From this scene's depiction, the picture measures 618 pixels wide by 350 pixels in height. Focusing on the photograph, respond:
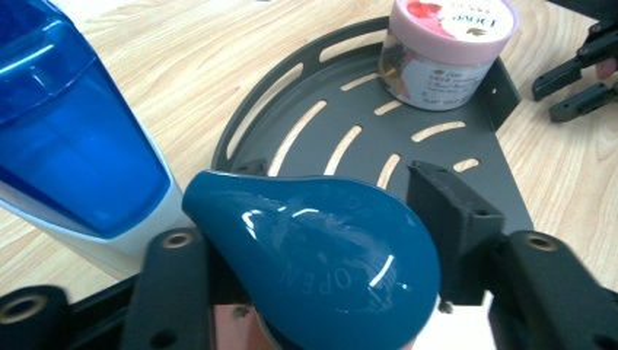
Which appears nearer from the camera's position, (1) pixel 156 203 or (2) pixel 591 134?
(1) pixel 156 203

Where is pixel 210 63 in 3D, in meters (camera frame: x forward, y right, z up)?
(0.303, -0.095, 0.108)

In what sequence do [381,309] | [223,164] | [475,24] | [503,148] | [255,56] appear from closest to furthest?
[381,309] → [223,164] → [475,24] → [503,148] → [255,56]

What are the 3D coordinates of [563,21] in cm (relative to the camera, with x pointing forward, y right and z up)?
(38.8, 31.4, 19.1)

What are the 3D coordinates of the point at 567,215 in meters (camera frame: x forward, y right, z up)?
(0.234, 0.192, -0.030)

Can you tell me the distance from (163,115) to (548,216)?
1.017 feet

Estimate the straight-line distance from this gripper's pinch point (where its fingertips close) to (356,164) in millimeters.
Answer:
137

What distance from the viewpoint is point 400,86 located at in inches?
10.81

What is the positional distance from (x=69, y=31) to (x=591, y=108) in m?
0.355

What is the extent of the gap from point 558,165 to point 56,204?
325mm

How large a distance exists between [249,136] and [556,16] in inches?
16.47

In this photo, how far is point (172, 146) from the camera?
9.67 inches

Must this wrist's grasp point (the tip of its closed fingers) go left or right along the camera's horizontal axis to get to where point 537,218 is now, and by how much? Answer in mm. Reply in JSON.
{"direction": "right", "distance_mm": 158}

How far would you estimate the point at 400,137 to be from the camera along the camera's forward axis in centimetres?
26.3

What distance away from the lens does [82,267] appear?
0.191 m

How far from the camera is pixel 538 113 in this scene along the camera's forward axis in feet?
0.961

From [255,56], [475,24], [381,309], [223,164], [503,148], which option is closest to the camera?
[381,309]

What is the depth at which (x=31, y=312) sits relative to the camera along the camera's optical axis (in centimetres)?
5.4

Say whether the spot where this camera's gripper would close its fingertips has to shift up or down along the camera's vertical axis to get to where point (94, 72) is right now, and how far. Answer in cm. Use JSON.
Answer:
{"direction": "up", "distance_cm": 2.7}

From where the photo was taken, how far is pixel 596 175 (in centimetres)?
25.6

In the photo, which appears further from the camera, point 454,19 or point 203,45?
point 203,45

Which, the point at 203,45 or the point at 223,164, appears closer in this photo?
the point at 223,164

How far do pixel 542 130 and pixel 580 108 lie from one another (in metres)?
0.030

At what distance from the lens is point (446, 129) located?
10.71 inches

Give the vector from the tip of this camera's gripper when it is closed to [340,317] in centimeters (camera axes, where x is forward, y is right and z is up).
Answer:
(-4.9, -0.3, -2.1)

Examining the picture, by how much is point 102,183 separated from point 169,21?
335 millimetres

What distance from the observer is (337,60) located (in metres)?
0.305
